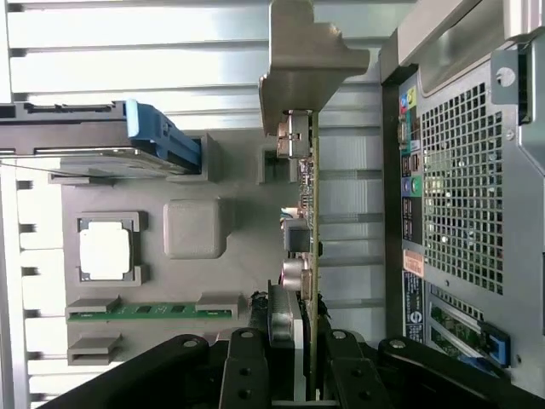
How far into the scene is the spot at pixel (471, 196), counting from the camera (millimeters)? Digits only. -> 192
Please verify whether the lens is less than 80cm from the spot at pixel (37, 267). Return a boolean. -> true
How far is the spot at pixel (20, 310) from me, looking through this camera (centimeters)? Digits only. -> 30.9
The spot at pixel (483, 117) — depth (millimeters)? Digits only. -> 177
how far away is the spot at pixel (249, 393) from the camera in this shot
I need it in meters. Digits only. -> 0.077
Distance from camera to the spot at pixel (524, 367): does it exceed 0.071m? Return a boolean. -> true
